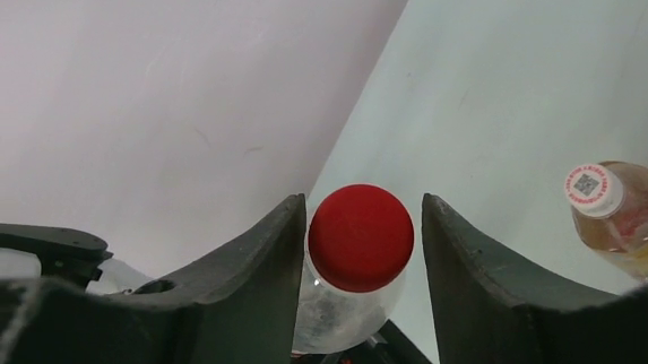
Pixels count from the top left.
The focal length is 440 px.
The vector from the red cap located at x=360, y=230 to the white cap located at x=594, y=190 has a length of 7.6 in.
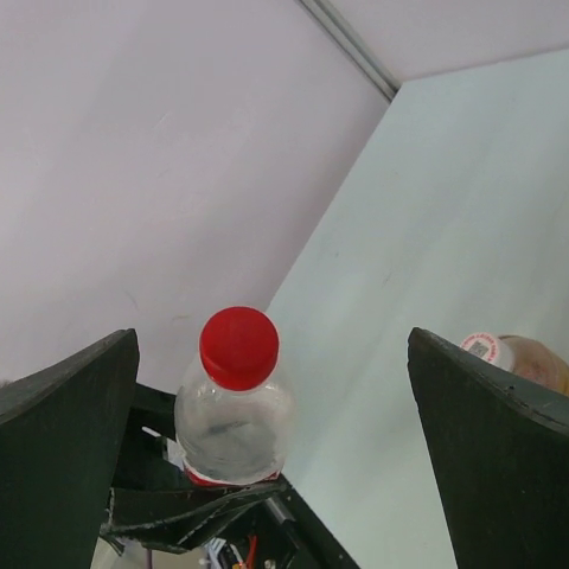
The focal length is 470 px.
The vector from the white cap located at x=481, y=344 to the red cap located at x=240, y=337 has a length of 7.7 in.
